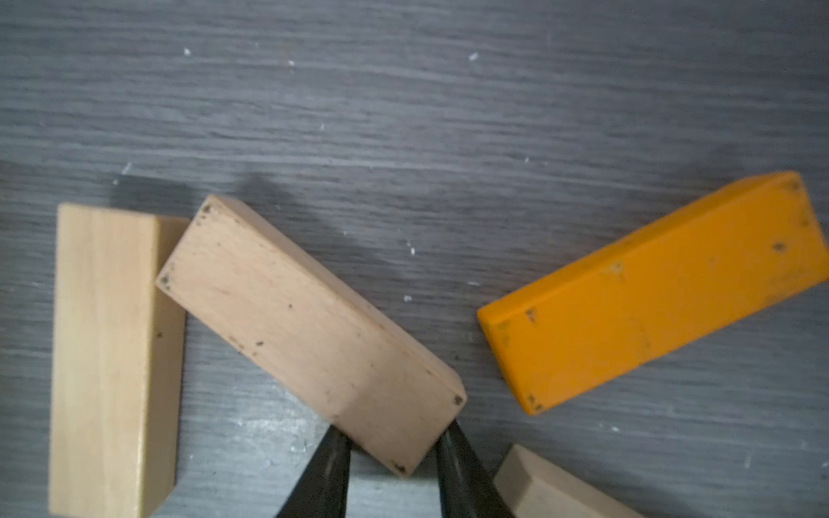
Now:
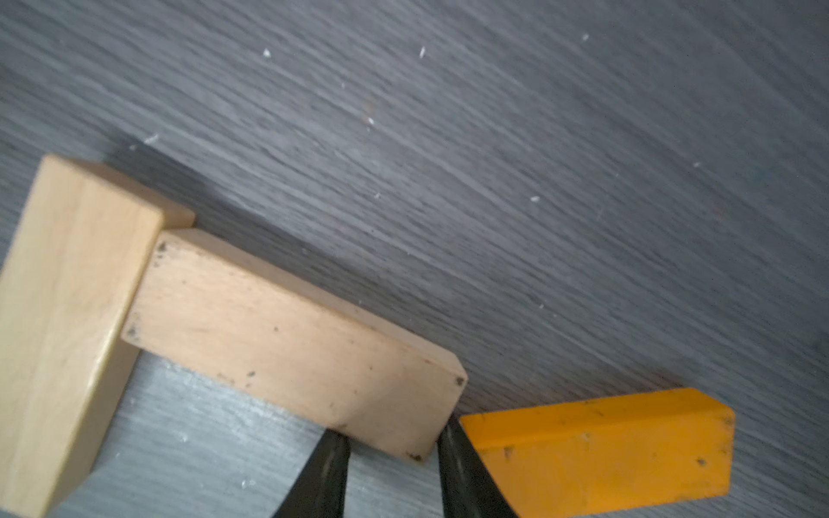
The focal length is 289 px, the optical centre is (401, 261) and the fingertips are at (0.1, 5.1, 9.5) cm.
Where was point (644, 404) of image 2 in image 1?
[688, 212]
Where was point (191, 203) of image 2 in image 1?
[173, 207]
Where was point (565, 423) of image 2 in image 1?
[591, 265]
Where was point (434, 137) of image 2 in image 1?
[352, 47]
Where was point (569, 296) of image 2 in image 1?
[553, 137]
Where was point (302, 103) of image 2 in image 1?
[229, 78]
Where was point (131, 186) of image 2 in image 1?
[125, 207]
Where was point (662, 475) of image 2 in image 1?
[734, 280]
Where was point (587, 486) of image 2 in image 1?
[642, 324]
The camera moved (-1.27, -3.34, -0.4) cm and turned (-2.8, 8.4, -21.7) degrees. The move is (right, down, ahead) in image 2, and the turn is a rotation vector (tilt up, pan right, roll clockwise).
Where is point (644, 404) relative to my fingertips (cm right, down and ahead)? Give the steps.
Same point in image 1: (688, 212)
Lens distortion: small, but non-square pixels can throw off triangulation
Estimated depth ≈ 9.8 cm
Right of the camera ≈ 8.3 cm
Down from the camera ≈ 4.5 cm
Offset = (right, down, depth) - fingertips = (8.3, 4.5, 9.8) - (0.1, 5.1, 9.5) = (8.2, -0.6, 0.3) cm
Would the fingertips close on that exact spot? no
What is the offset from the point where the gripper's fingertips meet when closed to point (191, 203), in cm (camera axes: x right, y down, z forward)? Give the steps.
Same point in image 1: (173, 207)
Lens distortion: small
With the camera's turn undone = (173, 207) rotated by (2.8, -8.4, 21.7) degrees = (137, 82)
Parallax in y = 82 - 203 = -121 px
Pixels from centre = 82 - 261 = -179 px
Depth = (focal length × move down - pixels from centre × move ahead) / parallax = (289 × (-3.34) - (-179) × (-0.4)) / (-121) = (-965.26 - 71.6) / (-121) = -1036.86 / (-121) = 8.6 cm
Right of the camera = (x - centre x) × depth / focal length = (191 - 401) × 8.6 / 289 = -6.2 cm
Down from the camera = (y - centre y) × depth / focal length = (203 - 261) × 8.6 / 289 = -1.7 cm
Offset = (right, down, depth) - fingertips = (-6.2, -1.7, 8.6) - (0.1, 5.1, 9.5) = (-6.3, -6.8, -0.9) cm
Would the fingertips close on that exact spot? no
